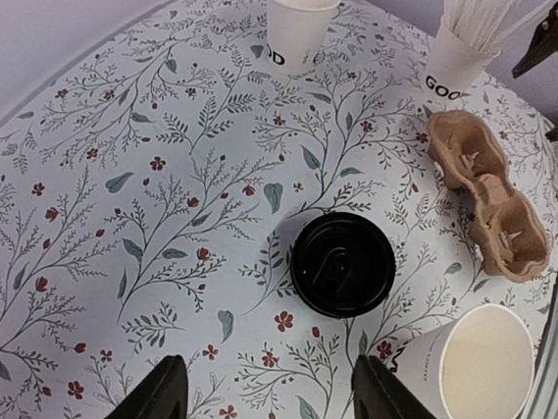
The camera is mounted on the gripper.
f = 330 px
How far is pixel 79,26 from pixel 236,33?
1: 23.8 cm
2: 16.7 cm
1
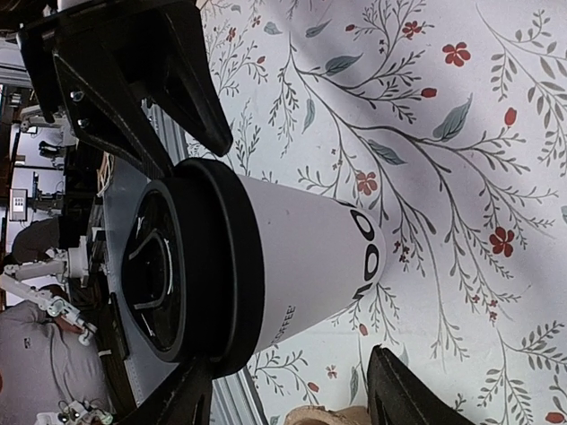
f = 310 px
How far is pixel 530,80 from pixel 318,305?
1: 8.0 cm
2: 15.1 cm
3: 28.3 cm
2
